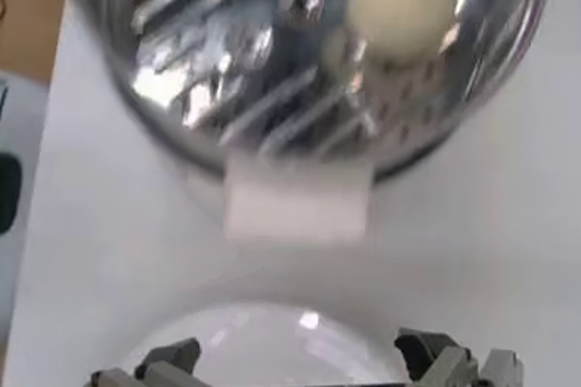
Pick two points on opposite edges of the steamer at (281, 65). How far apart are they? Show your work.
Actual span ≈ 23.5 cm
Opposite edges: (110, 65), (516, 65)
Apparent span = 516 - 110 = 406 px
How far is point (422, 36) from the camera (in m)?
0.331
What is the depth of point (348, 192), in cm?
28.8
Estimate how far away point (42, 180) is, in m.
0.466
